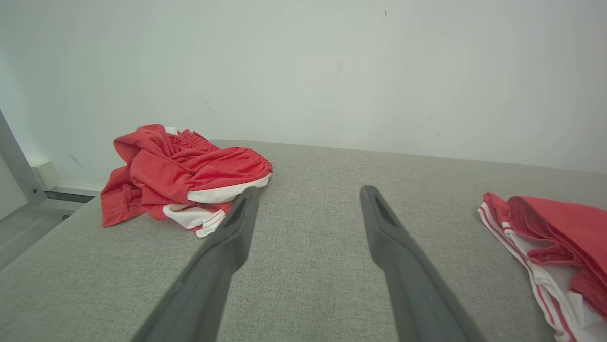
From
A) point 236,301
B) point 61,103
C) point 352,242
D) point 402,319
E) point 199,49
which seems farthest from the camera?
point 61,103

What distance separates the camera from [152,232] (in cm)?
26.9

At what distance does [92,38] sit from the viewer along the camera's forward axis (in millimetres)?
614

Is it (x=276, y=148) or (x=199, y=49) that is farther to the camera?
(x=199, y=49)

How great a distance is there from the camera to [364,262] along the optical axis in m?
0.235

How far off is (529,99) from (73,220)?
2.931 feet

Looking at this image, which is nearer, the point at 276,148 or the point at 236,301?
the point at 236,301

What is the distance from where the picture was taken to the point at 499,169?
1.430 ft

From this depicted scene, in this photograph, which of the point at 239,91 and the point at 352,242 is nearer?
the point at 352,242

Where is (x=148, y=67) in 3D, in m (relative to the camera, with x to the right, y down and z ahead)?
(-0.386, -0.256, 0.632)

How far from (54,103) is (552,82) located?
1290mm

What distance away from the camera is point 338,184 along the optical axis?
0.350 meters

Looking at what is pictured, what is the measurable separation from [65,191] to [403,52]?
1.101 m

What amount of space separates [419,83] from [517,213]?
1.360 ft

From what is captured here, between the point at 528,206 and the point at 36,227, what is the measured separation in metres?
1.196

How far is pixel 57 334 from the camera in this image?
0.176 m

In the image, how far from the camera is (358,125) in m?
0.641

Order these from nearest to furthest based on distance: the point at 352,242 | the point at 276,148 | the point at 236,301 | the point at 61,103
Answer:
the point at 236,301 → the point at 352,242 → the point at 276,148 → the point at 61,103

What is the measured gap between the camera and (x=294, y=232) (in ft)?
0.874

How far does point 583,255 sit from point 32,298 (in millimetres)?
474

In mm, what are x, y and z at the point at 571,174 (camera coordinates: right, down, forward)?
(517, 5, 451)

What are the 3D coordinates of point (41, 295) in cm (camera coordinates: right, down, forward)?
(-23.3, 11.0, 20.5)

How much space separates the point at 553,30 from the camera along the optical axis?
1.689ft
